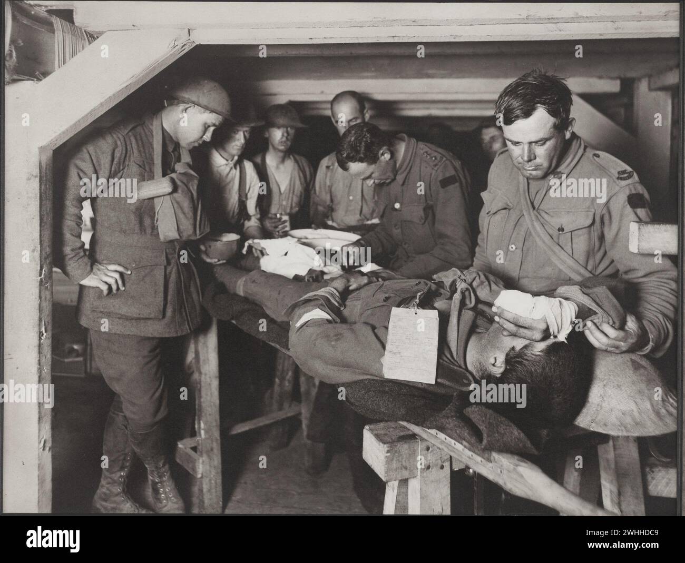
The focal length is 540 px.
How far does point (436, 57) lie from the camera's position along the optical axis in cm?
325

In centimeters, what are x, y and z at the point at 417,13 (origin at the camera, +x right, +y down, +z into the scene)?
(32, -113, 227)

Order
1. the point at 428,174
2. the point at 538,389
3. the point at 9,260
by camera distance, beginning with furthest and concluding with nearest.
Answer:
the point at 428,174, the point at 9,260, the point at 538,389

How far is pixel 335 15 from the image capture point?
229 cm

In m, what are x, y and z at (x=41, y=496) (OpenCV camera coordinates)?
(-1.40, 1.00, 2.51)

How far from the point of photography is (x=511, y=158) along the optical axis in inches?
89.0

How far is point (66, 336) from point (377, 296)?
3071mm

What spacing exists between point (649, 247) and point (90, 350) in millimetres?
3659

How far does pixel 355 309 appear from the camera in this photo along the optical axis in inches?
84.2

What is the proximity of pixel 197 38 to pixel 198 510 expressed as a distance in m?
2.50

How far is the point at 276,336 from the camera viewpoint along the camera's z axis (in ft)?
7.74

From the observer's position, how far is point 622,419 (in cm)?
172

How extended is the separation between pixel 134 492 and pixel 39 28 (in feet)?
8.06

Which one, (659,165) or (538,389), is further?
(659,165)

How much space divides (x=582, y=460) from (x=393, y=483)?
2.75ft

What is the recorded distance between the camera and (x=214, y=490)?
308 cm

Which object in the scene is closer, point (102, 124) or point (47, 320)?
point (47, 320)

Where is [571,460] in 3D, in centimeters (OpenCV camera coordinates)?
(95, 75, 224)

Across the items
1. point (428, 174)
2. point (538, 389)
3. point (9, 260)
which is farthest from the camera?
point (428, 174)

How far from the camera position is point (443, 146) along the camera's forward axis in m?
4.14

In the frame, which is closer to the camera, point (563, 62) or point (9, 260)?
point (9, 260)

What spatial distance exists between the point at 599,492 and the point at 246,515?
5.20 ft

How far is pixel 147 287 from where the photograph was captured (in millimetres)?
2656
